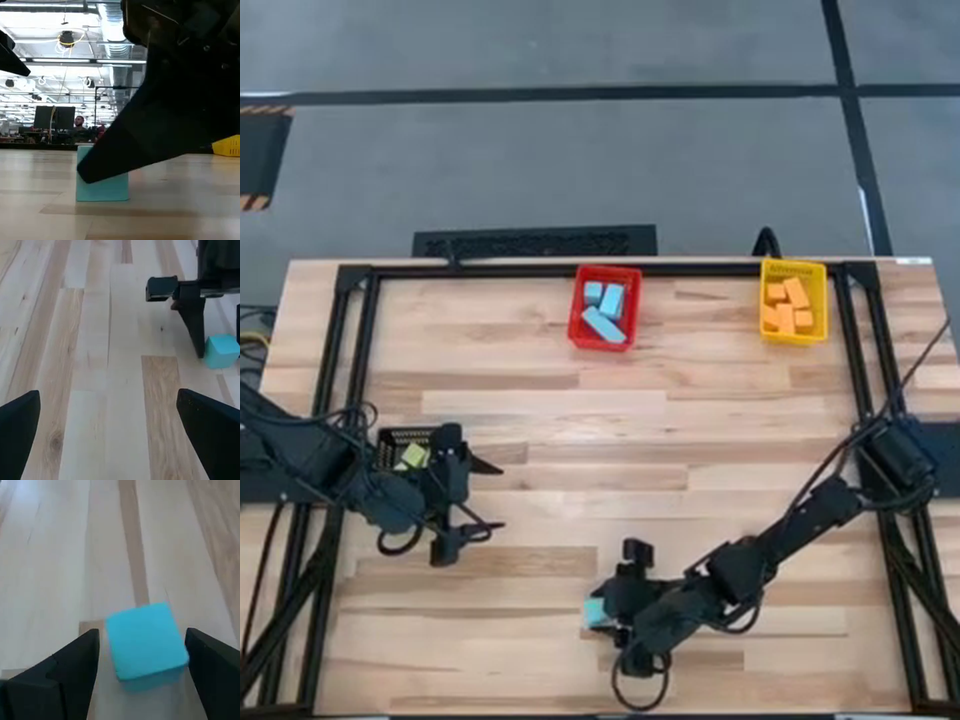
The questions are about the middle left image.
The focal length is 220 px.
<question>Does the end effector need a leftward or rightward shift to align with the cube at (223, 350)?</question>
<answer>Right, I think.</answer>
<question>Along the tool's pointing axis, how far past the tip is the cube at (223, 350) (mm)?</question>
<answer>Approx. 147 mm.</answer>
